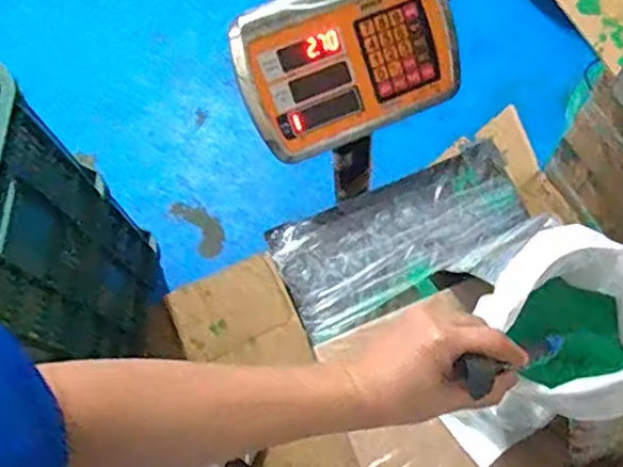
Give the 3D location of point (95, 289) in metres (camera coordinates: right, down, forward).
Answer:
(-0.329, 0.085, 1.004)

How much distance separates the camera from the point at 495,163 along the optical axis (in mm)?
777

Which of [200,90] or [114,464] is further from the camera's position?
[200,90]

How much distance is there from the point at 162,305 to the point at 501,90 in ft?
2.840

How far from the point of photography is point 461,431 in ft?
2.187

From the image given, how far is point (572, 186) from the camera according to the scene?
101.9cm

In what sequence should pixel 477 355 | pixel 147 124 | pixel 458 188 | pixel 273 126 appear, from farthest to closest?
pixel 147 124, pixel 458 188, pixel 273 126, pixel 477 355

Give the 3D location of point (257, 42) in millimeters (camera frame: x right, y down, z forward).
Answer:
(-55, -199, 662)

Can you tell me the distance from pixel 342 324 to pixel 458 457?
190 millimetres

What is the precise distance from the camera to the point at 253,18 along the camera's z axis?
0.660m

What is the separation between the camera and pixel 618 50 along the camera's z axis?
22.48 inches

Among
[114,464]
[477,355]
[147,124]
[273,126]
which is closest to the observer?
[114,464]

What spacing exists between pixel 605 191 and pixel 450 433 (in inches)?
19.36

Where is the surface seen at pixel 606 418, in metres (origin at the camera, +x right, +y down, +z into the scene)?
(0.245, 0.154, 0.518)

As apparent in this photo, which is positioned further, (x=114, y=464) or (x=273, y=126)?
(x=273, y=126)

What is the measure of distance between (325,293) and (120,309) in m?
0.466

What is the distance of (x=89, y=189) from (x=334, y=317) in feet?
1.520

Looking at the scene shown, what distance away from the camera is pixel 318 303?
29.44 inches

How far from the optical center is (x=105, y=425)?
0.360 metres

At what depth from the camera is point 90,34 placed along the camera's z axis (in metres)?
1.633

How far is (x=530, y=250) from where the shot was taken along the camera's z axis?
1.741 ft

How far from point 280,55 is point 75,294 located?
0.495m
